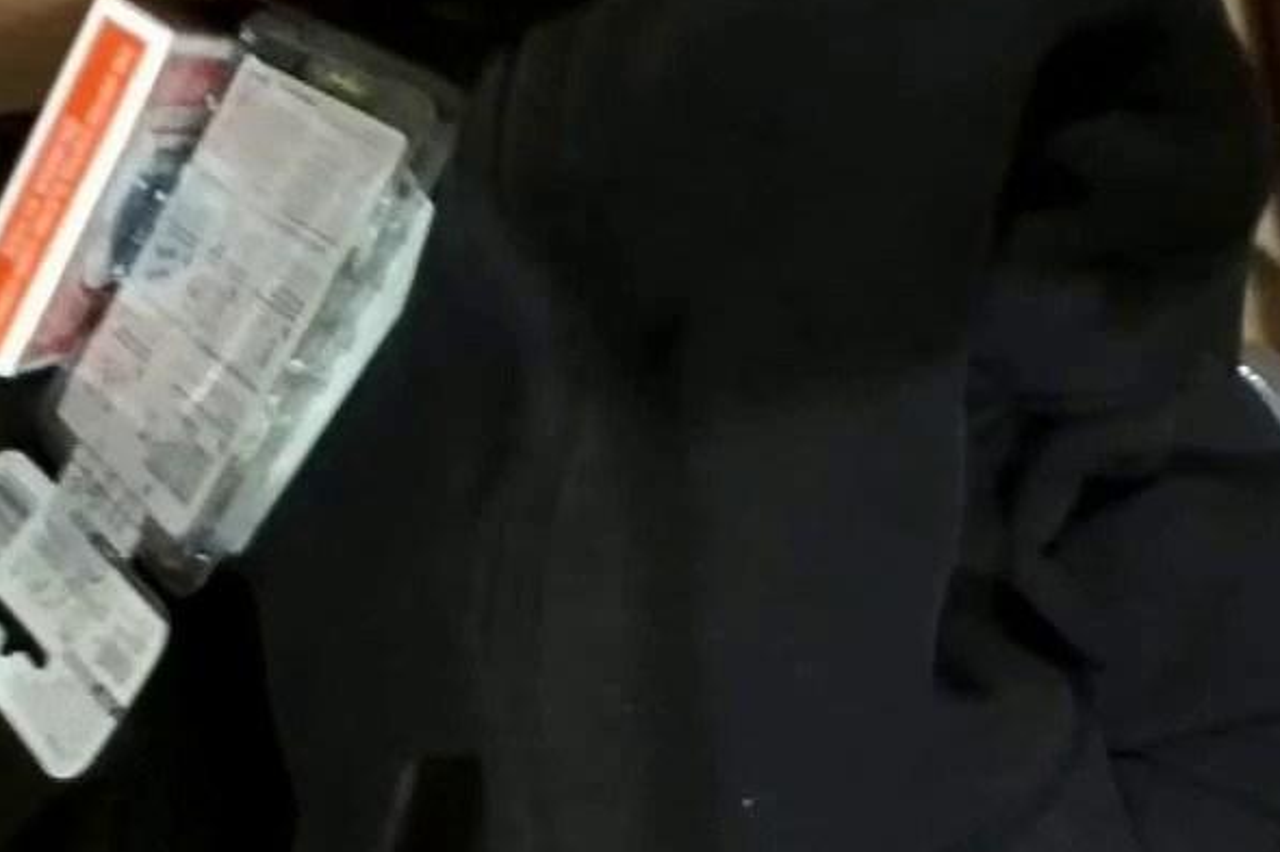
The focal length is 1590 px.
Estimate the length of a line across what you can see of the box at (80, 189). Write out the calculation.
True span ≈ 3.6 cm
Edges: (20, 159), (148, 223)
Span in the image = sqrt((148 - 20)^2 + (223 - 159)^2) = 143 px
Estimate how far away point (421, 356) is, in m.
0.34
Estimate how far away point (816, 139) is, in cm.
27.8
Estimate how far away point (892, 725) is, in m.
0.31
